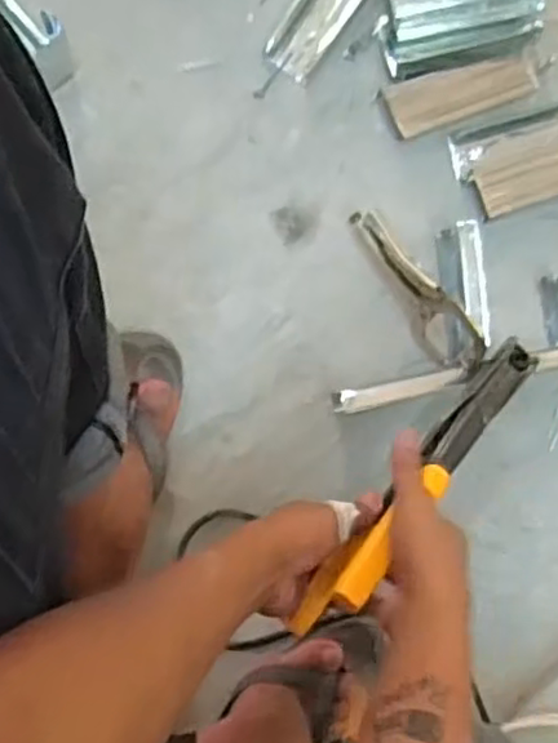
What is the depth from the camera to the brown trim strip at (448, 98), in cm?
74.8
